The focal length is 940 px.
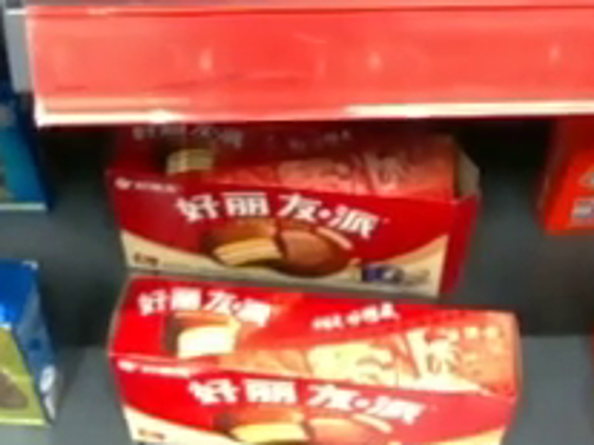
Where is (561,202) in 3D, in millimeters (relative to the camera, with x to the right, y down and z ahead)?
(194, -16, 692)

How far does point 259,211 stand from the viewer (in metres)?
0.646

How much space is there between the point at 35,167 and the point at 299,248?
21.1 centimetres

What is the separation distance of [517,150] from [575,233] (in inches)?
3.32

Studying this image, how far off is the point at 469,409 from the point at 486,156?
26.7cm

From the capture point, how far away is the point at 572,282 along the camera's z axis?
0.698 meters

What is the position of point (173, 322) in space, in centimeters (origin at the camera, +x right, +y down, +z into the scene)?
(-7.3, 5.8, 56.6)

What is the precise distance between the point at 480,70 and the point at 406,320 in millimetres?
273

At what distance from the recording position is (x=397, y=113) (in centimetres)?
31.3

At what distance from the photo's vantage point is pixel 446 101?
311 mm

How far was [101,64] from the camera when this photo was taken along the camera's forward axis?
304 mm

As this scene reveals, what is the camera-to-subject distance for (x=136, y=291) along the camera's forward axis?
0.578 m

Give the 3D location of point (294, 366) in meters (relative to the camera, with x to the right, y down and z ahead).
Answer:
(-0.002, 0.080, 0.548)

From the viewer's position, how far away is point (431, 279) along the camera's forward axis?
2.212 feet

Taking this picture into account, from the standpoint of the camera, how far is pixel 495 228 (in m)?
0.725

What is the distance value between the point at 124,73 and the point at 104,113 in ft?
0.051

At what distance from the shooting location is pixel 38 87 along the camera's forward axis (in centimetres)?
30.6
